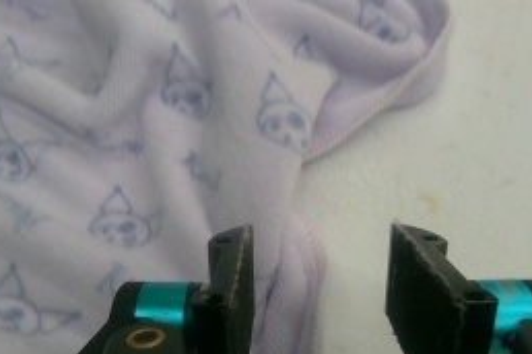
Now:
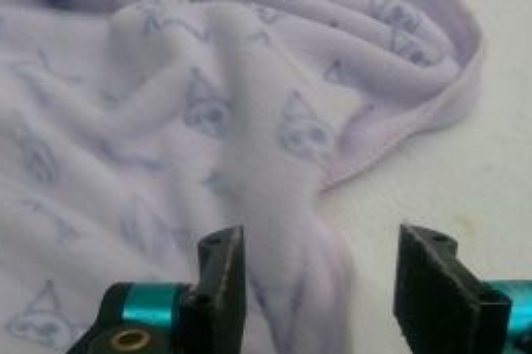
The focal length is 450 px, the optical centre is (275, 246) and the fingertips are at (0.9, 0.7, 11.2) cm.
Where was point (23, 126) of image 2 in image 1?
out of view
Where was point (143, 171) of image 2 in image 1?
[115, 154]
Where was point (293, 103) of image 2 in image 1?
[270, 86]
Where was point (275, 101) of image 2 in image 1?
[251, 83]
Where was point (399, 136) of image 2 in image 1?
[366, 116]
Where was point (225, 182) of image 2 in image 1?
[202, 167]
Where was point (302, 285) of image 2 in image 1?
[276, 273]
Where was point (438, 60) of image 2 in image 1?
[405, 36]
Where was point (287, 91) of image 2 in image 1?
[264, 73]
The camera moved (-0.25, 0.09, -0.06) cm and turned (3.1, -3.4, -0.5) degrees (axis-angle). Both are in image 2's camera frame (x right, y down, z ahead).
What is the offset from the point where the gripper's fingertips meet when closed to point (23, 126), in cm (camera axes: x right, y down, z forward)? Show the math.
Match in image 1: out of view, so can't triangulate
Estimated depth ≈ 16.5 cm
Right of the camera = (x - centre x) * depth / focal length = (23 - 275) * 16.5 / 450 = -9.2 cm
Down from the camera = (y - centre y) * depth / focal length = (126 - 246) * 16.5 / 450 = -4.4 cm
From the fingertips = (right, down, depth) - fingertips = (-9.2, -4.4, 16.5) - (0.9, 0.7, 11.2) = (-10.1, -5.1, 5.3) cm
Between the fingers? no
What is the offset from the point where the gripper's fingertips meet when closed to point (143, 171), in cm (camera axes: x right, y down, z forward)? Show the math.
Match in image 1: (115, 154)
Lens distortion: small
Without the rotation = (115, 154) rotated by (-3.1, 3.4, 0.5) degrees = (147, 179)
Shift in y = 179 - 171 = 8 px, too small to triangulate
Estimated depth ≈ 16.4 cm
Right of the camera = (x - centre x) * depth / focal length = (143 - 275) * 16.4 / 450 = -4.8 cm
Down from the camera = (y - centre y) * depth / focal length = (171 - 246) * 16.4 / 450 = -2.7 cm
From the fingertips = (right, down, depth) - fingertips = (-4.8, -2.7, 16.4) - (0.9, 0.7, 11.2) = (-5.7, -3.4, 5.2) cm
Between the fingers? no
